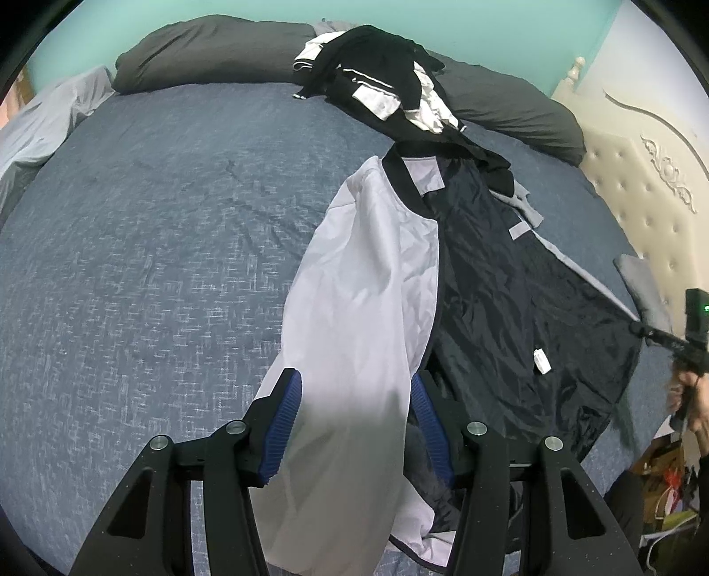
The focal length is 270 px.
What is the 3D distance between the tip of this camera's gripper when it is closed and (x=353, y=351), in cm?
5.2

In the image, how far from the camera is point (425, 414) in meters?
0.09

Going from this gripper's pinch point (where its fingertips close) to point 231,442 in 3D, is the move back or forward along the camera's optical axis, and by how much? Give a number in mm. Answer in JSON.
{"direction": "back", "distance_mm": 65}

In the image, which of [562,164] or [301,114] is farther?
[562,164]

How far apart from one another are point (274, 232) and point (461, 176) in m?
0.33

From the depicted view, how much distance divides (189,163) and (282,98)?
334 millimetres

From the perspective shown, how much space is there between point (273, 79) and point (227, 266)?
0.64 m

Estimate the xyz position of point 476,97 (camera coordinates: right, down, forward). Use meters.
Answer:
(0.403, -0.695, 0.655)

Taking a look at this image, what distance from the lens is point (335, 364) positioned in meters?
0.18

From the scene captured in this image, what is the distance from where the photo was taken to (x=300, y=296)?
211mm

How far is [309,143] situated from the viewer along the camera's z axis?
0.45 metres

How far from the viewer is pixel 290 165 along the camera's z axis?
0.40m

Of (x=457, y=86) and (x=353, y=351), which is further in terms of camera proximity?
(x=457, y=86)

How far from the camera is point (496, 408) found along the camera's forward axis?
251 mm

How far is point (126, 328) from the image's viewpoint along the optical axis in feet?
0.75

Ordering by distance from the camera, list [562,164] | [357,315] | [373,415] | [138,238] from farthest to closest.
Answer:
[562,164] → [138,238] → [357,315] → [373,415]

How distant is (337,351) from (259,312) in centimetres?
13.7

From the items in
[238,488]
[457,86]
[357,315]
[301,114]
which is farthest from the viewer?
[457,86]

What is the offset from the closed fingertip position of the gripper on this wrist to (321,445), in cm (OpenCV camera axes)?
(-2.1, 5.3, 2.5)

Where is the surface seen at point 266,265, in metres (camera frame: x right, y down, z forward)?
(-0.104, -0.047, 0.309)

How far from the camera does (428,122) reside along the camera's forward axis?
536mm

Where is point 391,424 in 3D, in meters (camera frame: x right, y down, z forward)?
(0.022, 0.075, 0.161)

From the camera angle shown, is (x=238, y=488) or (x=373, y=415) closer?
(x=238, y=488)

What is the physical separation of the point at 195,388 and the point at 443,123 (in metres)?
0.75

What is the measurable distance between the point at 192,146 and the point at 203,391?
44.4 centimetres

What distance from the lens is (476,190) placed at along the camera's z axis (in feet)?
1.32

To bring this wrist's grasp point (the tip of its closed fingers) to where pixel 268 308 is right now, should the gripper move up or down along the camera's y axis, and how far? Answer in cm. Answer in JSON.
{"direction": "up", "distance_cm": 3.1}
